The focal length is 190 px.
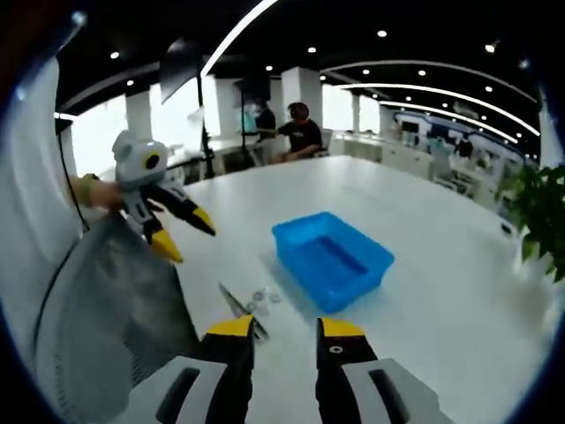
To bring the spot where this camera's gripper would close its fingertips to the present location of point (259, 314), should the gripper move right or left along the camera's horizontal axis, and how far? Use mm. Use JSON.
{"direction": "left", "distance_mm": 37}

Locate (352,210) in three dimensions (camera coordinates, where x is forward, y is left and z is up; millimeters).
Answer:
(478, -182, 42)

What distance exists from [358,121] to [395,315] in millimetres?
6332

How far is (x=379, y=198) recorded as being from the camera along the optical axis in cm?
55.2

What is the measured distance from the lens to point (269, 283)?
10.74 inches

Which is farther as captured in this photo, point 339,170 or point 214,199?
point 339,170

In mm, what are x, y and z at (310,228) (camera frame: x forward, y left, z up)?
(348, -47, -4)

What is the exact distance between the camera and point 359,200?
20.96 inches

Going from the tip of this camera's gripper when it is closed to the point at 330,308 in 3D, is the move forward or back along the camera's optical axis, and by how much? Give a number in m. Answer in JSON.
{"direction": "forward", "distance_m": 0.085}

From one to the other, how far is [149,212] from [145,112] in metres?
4.360

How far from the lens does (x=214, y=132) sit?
3.644 meters

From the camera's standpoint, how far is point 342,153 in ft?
10.408

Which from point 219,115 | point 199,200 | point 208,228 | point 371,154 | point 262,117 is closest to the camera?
point 208,228

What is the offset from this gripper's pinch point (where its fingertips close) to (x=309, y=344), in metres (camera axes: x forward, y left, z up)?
(0.061, -0.025, -0.076)

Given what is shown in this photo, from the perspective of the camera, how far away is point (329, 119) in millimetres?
4524

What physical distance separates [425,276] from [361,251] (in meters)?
0.140

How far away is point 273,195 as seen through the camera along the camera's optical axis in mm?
576

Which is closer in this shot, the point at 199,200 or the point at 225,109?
the point at 199,200

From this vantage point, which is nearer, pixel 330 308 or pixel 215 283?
pixel 330 308

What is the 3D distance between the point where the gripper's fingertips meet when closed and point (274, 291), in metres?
0.141

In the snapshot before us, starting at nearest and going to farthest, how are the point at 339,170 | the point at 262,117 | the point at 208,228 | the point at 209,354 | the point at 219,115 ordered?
the point at 209,354 < the point at 208,228 < the point at 339,170 < the point at 262,117 < the point at 219,115

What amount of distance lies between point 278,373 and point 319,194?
1.666 ft

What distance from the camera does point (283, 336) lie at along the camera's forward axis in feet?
0.648

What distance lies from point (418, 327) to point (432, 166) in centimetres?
267.2

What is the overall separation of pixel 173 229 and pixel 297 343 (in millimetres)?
400

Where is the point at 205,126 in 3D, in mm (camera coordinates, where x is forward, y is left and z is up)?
(853, 437, 546)

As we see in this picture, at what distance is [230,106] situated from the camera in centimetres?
357.0
